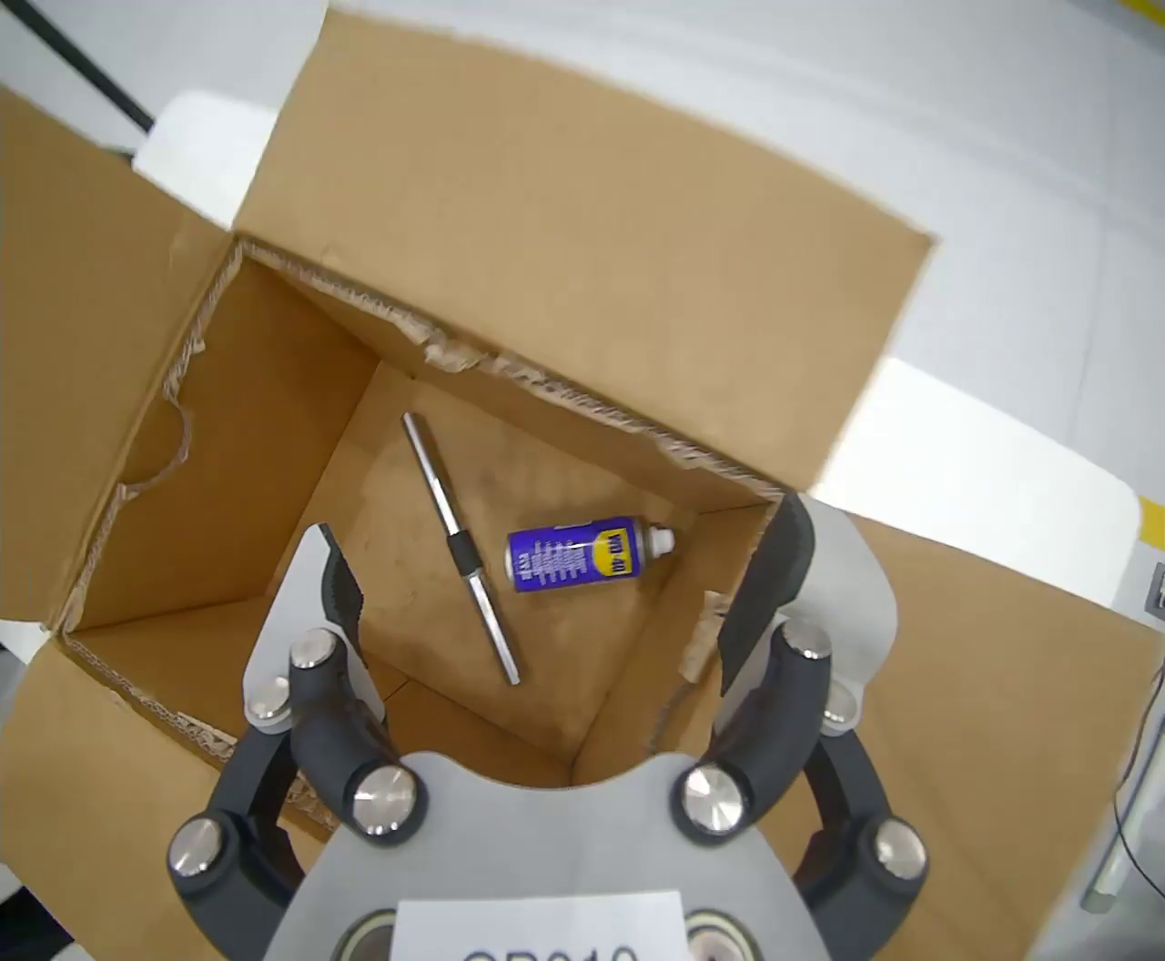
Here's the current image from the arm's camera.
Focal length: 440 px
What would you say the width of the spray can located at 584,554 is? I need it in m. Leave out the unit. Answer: 0.04
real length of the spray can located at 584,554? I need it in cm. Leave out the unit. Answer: 10
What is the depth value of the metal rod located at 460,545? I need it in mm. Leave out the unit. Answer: 330
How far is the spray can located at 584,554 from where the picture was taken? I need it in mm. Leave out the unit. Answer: 295
